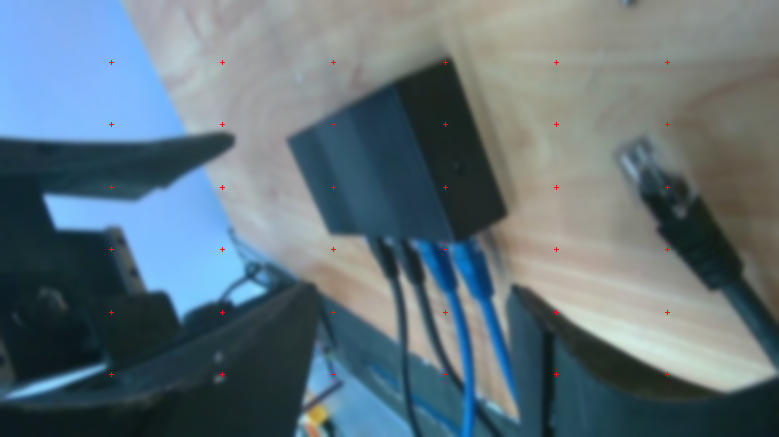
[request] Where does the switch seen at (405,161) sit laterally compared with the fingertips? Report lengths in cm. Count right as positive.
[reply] -0.2
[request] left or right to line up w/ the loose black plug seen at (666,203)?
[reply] right
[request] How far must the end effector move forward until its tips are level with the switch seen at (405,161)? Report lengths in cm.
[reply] 5.8
